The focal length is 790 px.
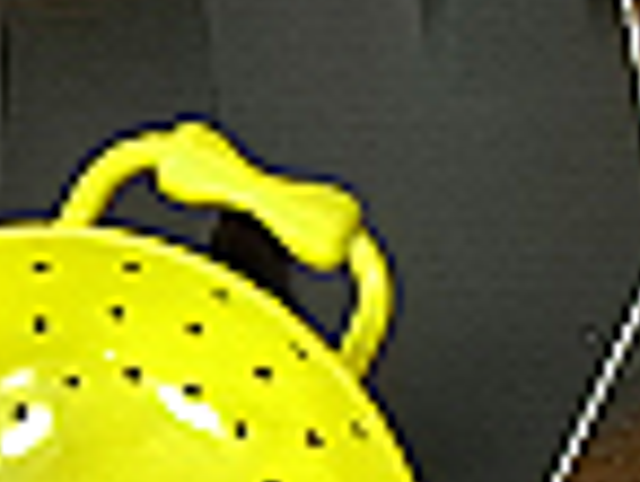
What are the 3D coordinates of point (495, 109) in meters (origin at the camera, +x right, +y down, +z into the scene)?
(0.089, -0.067, 0.407)

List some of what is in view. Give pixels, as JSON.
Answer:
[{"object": "loop handle", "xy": [302, 223]}]

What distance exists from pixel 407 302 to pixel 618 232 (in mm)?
107

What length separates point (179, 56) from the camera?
1.687 ft

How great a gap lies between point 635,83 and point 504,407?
0.17 meters

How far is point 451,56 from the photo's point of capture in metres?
0.42

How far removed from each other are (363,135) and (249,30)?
0.10m

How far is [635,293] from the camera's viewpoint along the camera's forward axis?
0.37m

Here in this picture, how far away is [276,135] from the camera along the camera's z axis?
0.44 m

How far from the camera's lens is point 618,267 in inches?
14.89

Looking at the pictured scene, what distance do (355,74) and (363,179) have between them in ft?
0.19

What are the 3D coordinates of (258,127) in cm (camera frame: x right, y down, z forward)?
(-3.4, -6.4, 44.7)

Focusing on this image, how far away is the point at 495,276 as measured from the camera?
0.40 meters

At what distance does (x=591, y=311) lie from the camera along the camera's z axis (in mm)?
378

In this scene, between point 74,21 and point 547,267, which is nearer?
point 547,267

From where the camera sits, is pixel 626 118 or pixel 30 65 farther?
pixel 30 65

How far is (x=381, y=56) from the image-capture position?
1.412 feet

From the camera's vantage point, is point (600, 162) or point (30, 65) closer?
point (600, 162)
